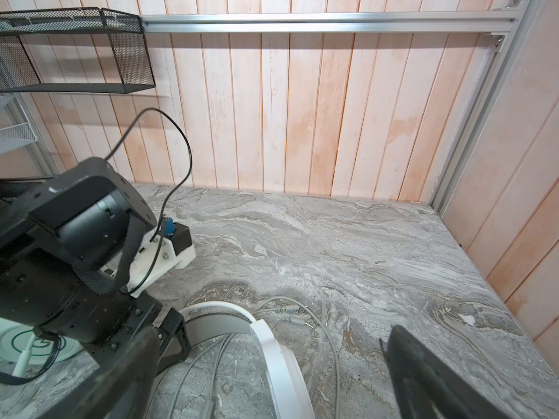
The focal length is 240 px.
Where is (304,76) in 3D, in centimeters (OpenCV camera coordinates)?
(5.8, -29.8, 55.6)

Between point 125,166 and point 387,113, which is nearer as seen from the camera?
point 387,113

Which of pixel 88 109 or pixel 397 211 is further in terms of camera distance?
pixel 88 109

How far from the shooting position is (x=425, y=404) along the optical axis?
8.2 cm

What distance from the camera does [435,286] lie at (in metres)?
0.426

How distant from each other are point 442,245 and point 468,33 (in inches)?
15.97

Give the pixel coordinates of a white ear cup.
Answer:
(286, 365)

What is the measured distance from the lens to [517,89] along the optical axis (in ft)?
1.499

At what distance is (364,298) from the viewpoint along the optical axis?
40.3cm

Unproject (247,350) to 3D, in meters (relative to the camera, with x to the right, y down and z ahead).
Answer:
(-0.046, 0.184, 0.330)

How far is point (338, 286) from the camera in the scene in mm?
420

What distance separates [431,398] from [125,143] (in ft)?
2.736

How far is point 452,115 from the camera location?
0.561m

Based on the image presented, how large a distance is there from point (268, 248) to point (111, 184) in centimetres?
34.0

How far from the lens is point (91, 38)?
559mm

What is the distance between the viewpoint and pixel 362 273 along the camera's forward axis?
17.48 inches

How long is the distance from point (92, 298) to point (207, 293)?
209 mm

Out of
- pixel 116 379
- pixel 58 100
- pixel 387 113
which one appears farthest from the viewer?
pixel 58 100
